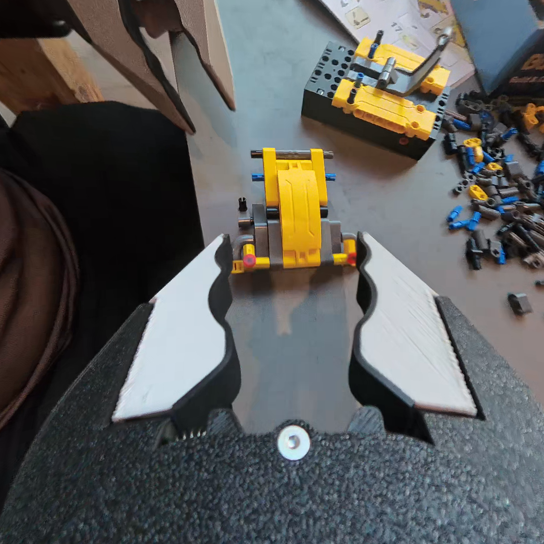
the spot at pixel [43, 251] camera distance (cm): 27.3
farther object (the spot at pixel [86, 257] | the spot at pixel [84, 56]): spot at pixel [84, 56]
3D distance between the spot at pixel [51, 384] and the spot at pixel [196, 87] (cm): 27.5
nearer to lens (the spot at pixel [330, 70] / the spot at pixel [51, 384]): spot at pixel [330, 70]
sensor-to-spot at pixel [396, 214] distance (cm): 20.2
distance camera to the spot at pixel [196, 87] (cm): 23.1
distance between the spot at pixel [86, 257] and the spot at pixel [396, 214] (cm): 31.0
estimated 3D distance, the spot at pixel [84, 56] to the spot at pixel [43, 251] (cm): 128.1
